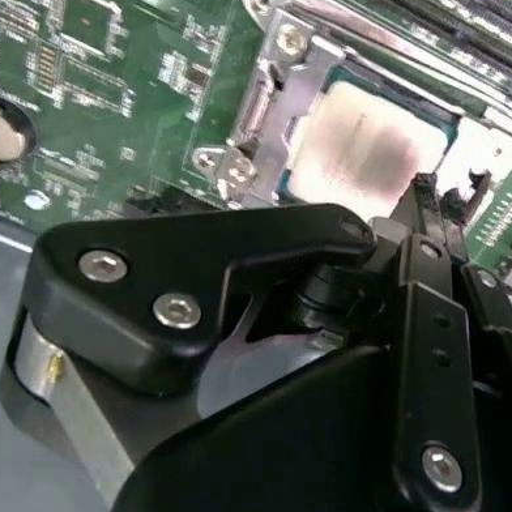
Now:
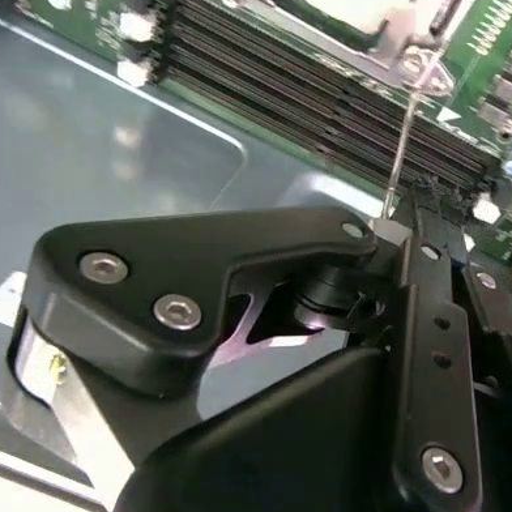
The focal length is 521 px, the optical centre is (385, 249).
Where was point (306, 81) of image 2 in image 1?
hidden
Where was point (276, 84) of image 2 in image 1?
hidden
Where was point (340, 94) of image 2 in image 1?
hidden
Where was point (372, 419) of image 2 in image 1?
on the gripper
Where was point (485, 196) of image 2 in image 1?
hidden
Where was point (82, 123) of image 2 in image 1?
hidden
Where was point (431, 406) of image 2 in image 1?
on the gripper
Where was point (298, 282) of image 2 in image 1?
on the gripper
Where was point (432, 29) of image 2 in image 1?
hidden
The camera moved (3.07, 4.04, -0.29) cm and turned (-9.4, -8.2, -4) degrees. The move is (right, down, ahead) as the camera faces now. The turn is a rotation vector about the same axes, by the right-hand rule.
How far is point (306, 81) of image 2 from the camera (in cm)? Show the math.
Match in image 1: hidden, so can't triangulate
Depth ≈ 20.2 cm
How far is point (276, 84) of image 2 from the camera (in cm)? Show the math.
Match in image 1: hidden, so can't triangulate
Depth ≈ 20.5 cm
